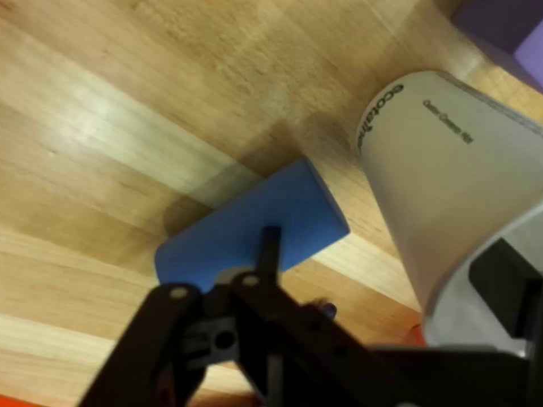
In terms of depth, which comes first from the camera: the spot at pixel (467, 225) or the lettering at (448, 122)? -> the spot at pixel (467, 225)
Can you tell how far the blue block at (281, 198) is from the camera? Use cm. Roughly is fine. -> roughly 16 cm
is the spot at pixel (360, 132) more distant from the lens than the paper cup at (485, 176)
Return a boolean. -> true
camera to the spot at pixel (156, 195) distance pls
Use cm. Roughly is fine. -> roughly 18 cm
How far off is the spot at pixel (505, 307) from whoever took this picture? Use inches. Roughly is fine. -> roughly 5 in
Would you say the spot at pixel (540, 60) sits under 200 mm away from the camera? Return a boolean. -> true
